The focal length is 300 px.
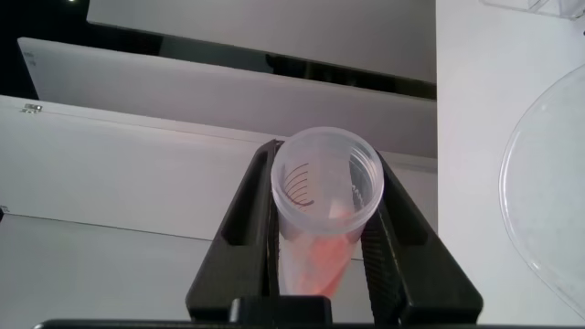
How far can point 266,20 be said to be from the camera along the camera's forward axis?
1371mm

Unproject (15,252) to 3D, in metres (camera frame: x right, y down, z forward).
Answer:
(-0.965, 0.317, 1.038)

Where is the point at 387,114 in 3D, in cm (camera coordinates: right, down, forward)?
(34.7, -16.9, 102.4)

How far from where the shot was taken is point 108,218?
3.431 ft

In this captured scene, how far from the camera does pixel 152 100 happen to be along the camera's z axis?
3.357 feet

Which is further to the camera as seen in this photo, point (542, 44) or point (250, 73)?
point (250, 73)

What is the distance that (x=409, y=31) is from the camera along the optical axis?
4.702ft

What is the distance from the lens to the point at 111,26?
1.35 meters

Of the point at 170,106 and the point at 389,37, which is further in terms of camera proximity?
the point at 389,37

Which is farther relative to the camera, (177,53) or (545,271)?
(177,53)

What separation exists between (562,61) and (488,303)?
0.20 m

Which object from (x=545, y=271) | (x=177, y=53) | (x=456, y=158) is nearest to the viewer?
(x=545, y=271)

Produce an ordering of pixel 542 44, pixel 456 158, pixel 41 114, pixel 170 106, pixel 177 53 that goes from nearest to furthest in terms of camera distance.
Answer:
1. pixel 542 44
2. pixel 456 158
3. pixel 41 114
4. pixel 170 106
5. pixel 177 53

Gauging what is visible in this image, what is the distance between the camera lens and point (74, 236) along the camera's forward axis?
3.475 feet

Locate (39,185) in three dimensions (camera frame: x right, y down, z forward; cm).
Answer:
(-82.4, 7.5, 97.4)

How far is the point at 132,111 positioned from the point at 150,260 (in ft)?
1.76

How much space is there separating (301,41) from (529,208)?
139.9cm

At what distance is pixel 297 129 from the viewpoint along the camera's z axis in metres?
1.05

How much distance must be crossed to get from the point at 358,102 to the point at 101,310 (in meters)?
1.12

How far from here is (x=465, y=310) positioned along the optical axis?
6.3cm

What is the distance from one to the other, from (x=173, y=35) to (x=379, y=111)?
0.99 meters

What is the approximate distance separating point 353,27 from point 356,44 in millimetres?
82

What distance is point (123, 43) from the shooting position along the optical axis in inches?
55.51
